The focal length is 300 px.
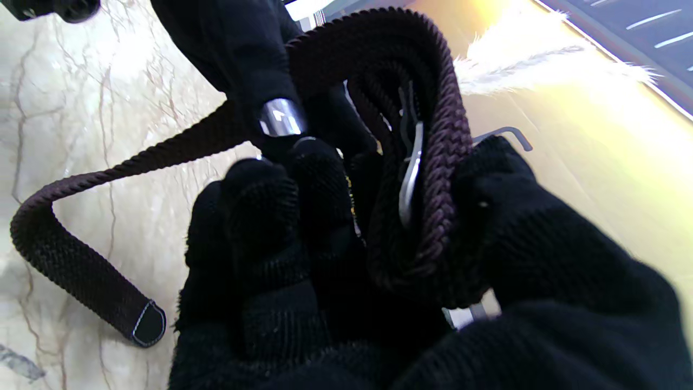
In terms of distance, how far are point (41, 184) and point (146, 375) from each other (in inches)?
6.66

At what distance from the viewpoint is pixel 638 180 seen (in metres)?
0.381

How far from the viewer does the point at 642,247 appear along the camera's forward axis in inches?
13.39

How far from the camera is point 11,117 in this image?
7.95 inches

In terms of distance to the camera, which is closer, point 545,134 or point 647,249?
point 647,249

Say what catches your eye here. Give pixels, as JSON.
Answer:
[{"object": "metal buckle", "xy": [409, 173]}, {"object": "belt", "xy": [433, 162]}]

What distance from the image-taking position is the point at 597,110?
46.1cm

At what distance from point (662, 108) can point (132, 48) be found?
71.6cm

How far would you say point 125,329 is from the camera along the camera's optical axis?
22.6cm

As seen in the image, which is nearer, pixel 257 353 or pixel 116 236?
pixel 257 353

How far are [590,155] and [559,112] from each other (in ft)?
0.322

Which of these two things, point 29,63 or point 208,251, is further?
point 29,63

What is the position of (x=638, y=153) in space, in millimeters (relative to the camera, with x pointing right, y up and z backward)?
(403, 58, -401)

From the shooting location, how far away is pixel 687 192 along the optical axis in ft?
1.151

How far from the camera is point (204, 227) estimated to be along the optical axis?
90 mm

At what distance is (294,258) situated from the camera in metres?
0.082

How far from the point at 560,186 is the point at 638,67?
266mm

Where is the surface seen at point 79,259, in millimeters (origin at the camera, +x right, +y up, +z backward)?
(-177, -42, -193)
